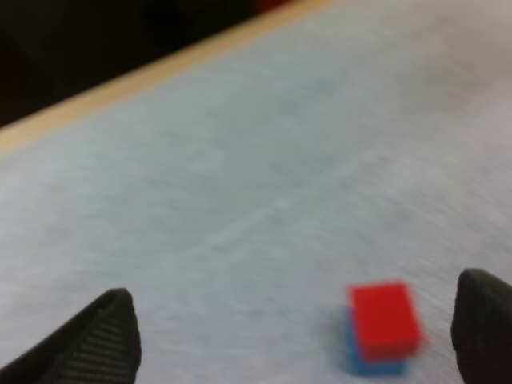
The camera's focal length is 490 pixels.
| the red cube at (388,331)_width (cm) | 3.9 |
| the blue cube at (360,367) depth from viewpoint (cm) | 34.3 |
